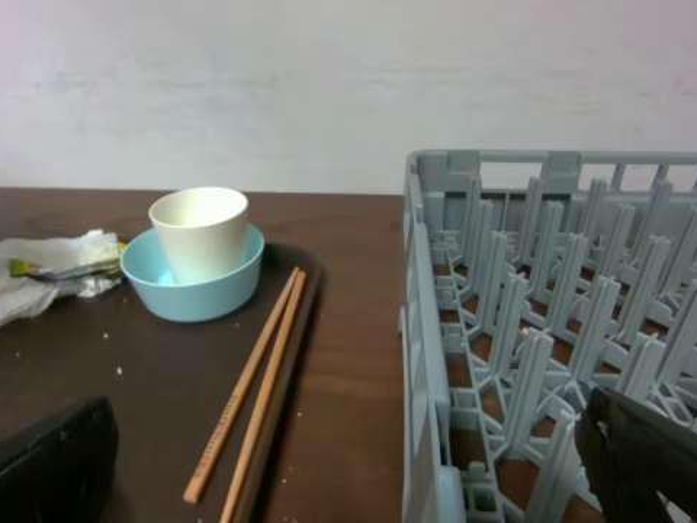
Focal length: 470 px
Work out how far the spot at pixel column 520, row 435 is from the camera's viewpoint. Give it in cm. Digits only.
26.1
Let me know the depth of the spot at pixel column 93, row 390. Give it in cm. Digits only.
32.1
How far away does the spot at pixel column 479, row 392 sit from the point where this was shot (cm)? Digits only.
30.2
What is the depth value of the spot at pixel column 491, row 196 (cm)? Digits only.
47.0
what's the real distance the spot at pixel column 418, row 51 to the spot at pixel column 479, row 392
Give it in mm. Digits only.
392
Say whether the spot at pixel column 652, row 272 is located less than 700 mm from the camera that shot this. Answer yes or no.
yes
